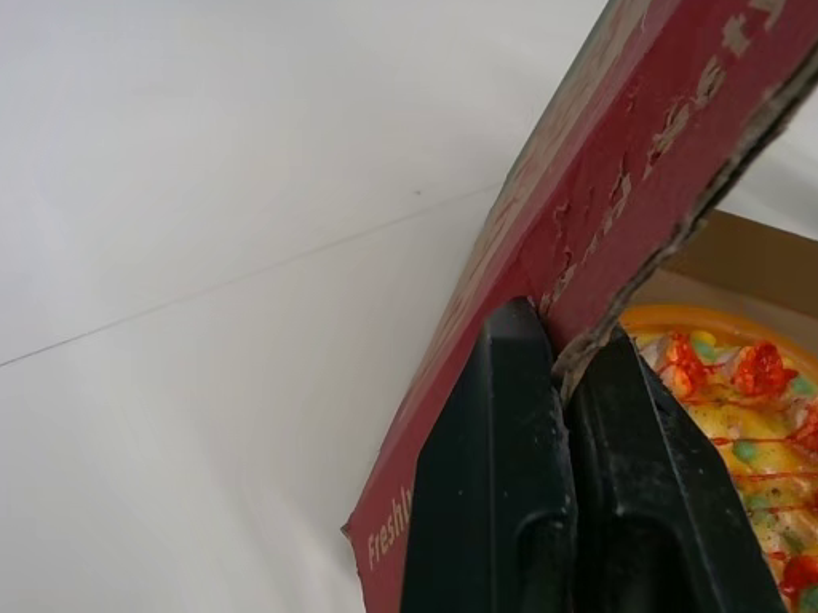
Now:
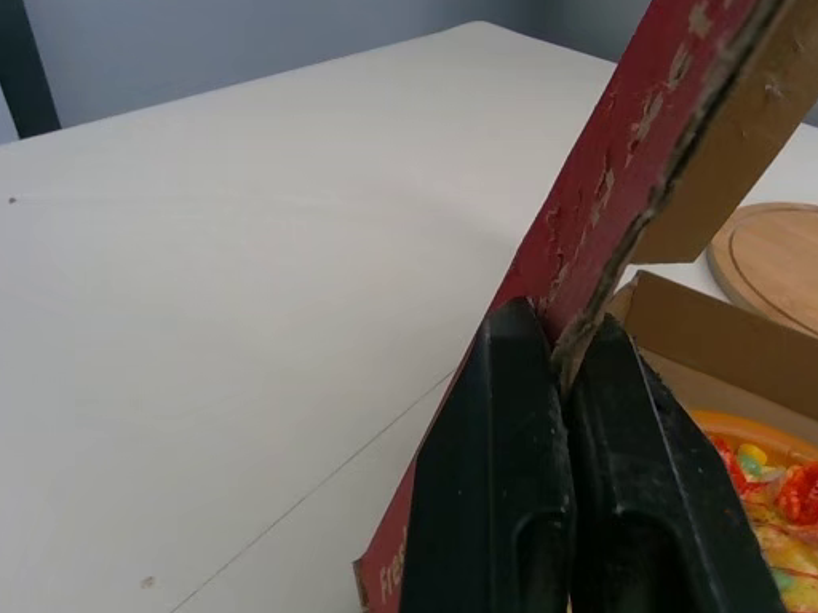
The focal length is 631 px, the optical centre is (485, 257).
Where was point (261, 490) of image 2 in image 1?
[476, 178]
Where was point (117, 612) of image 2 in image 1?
[391, 210]
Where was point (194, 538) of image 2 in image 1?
[434, 190]
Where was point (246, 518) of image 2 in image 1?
[467, 188]
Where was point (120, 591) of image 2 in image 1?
[392, 202]
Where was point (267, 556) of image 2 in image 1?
[479, 209]
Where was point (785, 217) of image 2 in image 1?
out of view
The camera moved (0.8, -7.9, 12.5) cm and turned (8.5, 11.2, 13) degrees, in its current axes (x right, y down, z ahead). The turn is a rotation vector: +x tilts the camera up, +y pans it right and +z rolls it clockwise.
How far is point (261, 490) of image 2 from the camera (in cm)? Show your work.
Same point in image 1: (476, 178)
Lens distortion: small
Corrected for the turn = (476, 178) rotated by (-8.5, -11.2, -13) degrees = (345, 289)
Shift in y = 289 - 490 = -201 px
Pixels from centre = 289 - 257 = 32 px
Depth = (focal length * move down - pixels from centre * move ahead) / shift = (631 * (-7.9) - 32 * 12.5) / (-201) = (-4984.9 - 400) / (-201) = -5384.9 / (-201) = 26.8 cm
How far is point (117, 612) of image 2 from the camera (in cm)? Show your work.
Same point in image 1: (391, 210)
Lens distortion: small
Corrected for the turn = (391, 210) rotated by (-8.5, -11.2, -13) degrees = (262, 341)
Shift in y = 341 - 612 = -271 px
Pixels from centre = 341 - 257 = 84 px
Depth = (focal length * move down - pixels from centre * move ahead) / shift = (631 * (-7.9) - 84 * 12.5) / (-271) = (-4984.9 - 1050) / (-271) = -6034.9 / (-271) = 22.3 cm
